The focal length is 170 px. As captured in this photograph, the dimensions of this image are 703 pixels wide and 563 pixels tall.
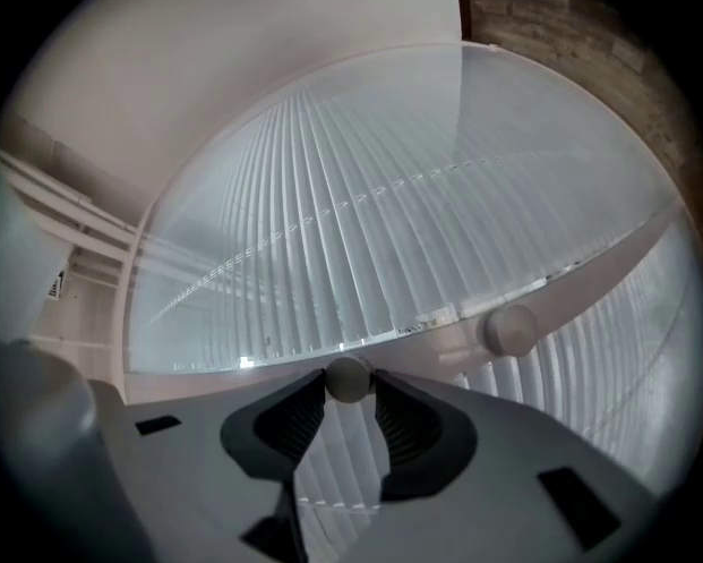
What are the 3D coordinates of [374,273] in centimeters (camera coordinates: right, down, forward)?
(1.9, -0.7, 14.2)

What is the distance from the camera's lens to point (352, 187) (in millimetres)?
177

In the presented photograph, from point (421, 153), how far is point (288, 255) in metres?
0.195

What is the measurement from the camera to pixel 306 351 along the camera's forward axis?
0.458 ft

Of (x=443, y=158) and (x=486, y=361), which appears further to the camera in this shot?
(x=443, y=158)

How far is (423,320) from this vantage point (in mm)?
121

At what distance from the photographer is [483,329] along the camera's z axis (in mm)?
106

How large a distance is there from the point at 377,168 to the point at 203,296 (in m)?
0.305

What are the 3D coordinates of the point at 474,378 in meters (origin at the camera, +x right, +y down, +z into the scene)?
(0.089, 0.070, 0.098)

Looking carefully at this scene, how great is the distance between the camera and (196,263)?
24.7 centimetres

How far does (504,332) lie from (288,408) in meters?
0.143

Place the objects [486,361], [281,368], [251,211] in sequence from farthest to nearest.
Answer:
1. [251,211]
2. [281,368]
3. [486,361]

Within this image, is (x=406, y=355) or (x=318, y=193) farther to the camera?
(x=318, y=193)

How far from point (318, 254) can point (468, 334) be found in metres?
0.146

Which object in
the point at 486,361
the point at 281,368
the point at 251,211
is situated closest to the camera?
the point at 486,361

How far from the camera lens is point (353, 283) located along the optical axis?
0.475 ft

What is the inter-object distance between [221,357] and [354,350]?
175mm

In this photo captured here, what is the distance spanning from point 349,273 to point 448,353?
10.2 cm

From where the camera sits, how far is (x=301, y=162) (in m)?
0.226

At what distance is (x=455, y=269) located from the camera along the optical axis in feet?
0.407

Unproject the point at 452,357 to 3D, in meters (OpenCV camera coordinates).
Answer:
(0.073, 0.055, 0.108)

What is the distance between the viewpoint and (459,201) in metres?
0.139
